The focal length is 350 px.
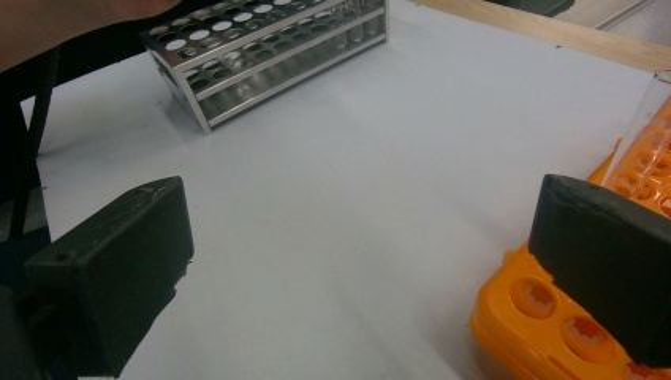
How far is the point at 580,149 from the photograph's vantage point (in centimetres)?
26.2

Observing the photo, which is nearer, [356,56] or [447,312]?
[447,312]

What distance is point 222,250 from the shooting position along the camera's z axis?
0.244m

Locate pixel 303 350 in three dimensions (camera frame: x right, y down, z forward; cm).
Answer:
(-1.8, 9.0, 19.1)

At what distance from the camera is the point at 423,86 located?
345 mm

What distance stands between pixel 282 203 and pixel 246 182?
0.042 metres

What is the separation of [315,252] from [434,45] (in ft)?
0.969

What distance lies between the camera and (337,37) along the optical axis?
0.376 metres

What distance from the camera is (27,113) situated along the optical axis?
1.358 feet

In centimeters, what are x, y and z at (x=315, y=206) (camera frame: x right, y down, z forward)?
(-1.4, 1.3, 25.9)

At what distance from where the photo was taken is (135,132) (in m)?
0.356

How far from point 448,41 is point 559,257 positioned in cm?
38.0

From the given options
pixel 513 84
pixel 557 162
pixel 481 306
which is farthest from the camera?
pixel 513 84

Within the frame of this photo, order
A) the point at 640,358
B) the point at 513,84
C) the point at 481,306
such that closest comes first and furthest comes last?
the point at 640,358 → the point at 481,306 → the point at 513,84

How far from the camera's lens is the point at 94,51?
0.492 metres

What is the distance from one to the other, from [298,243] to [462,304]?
11.1 cm

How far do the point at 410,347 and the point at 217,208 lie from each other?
17.3 cm

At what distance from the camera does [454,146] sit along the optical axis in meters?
0.282

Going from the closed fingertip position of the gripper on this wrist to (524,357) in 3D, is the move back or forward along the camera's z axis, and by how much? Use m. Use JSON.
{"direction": "forward", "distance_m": 0.024}

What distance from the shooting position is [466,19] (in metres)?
0.430

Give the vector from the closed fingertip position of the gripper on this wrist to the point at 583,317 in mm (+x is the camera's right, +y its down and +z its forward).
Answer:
(92, 45, 27)

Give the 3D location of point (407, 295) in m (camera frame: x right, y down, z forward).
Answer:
(0.043, 0.063, 0.205)

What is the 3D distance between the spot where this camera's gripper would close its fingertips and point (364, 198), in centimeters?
14.6

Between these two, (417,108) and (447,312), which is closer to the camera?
(447,312)

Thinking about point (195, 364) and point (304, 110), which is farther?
point (304, 110)

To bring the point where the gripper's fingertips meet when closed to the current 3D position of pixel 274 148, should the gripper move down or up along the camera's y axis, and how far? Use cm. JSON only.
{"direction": "up", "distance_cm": 4.4}

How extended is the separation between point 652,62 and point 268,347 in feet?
1.512
